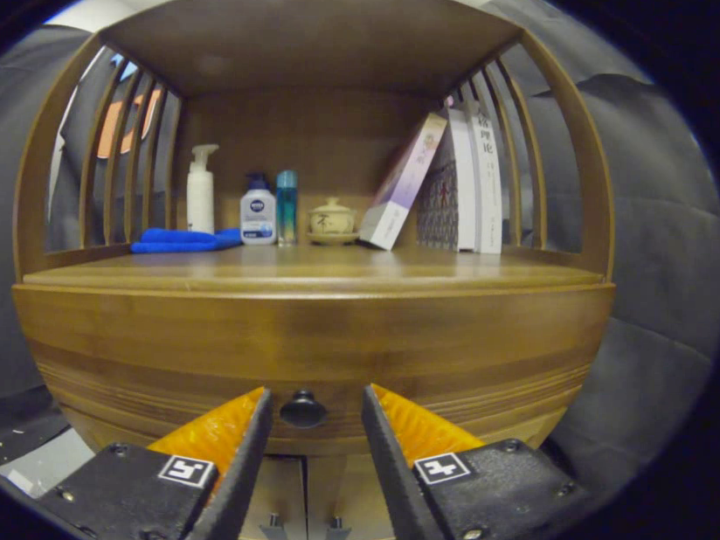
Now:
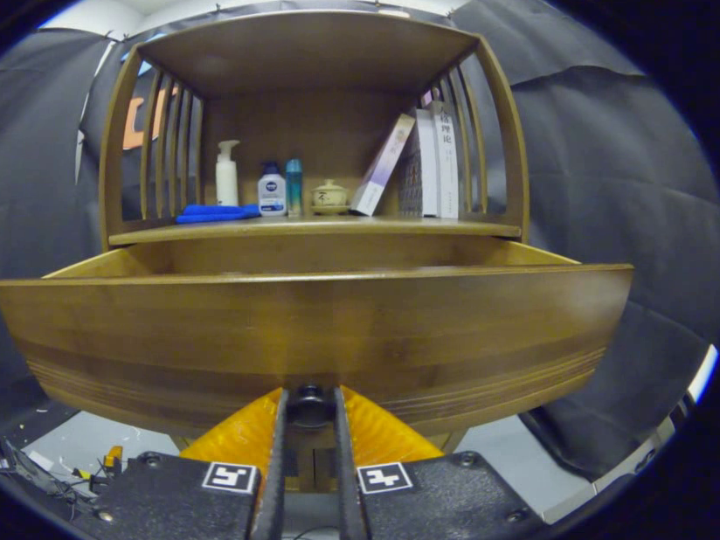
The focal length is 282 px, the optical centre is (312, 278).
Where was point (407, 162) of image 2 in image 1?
[435, 176]
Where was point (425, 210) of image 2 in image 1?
[461, 242]
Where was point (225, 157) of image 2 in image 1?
[199, 167]
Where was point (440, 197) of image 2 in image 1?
[481, 224]
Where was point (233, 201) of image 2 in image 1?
[207, 224]
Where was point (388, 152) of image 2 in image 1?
[414, 163]
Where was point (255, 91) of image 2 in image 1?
[243, 87]
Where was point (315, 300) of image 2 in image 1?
moved
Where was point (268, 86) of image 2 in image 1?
[259, 81]
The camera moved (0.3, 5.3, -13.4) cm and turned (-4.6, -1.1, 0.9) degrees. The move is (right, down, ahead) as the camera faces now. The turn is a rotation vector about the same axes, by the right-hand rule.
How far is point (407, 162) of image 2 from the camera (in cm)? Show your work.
Match in image 1: (435, 176)
Lens distortion: too large to triangulate
Depth by eye ≈ 50.0 cm
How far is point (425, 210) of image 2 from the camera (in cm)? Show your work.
Match in image 1: (461, 242)
Lens distortion: too large to triangulate
Depth by eye ≈ 45.7 cm
